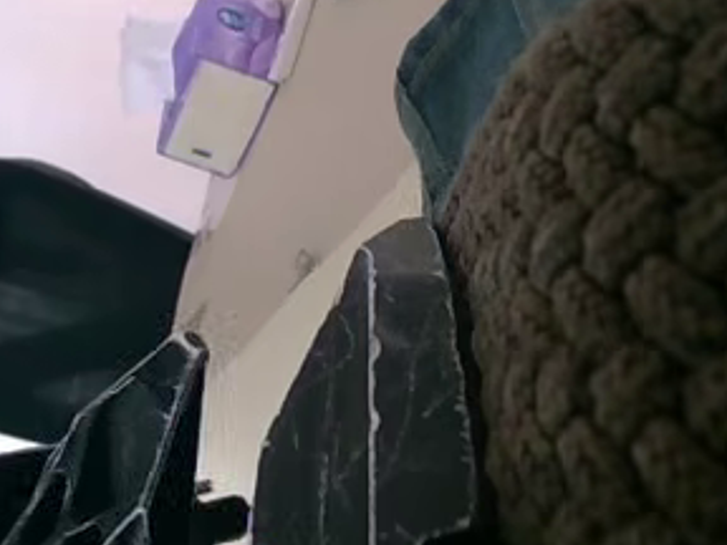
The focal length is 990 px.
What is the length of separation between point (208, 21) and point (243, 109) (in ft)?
0.235

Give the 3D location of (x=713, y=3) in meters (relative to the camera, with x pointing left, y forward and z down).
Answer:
(-0.024, 0.065, -0.018)

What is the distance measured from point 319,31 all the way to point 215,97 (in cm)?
11.3

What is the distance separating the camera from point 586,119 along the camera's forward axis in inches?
2.68

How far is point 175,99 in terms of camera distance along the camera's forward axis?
2.390ft

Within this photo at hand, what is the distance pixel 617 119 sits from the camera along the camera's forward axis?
0.066m

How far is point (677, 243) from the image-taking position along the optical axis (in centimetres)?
6.4

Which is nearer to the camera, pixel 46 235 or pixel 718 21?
pixel 718 21

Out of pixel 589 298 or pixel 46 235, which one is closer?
pixel 589 298

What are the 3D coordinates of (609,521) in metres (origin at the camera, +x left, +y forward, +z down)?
(-0.016, 0.066, 0.016)

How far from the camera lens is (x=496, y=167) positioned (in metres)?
0.078

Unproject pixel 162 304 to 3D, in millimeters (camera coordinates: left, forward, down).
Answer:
(205, 1041, 30)

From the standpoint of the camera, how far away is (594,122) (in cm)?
6.7

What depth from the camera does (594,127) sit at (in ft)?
0.220

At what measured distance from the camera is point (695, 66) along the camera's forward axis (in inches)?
2.52

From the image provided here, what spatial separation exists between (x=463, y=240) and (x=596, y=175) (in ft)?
0.057

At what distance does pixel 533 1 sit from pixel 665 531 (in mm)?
265

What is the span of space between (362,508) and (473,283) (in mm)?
20

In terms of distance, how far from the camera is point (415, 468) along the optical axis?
6.5cm
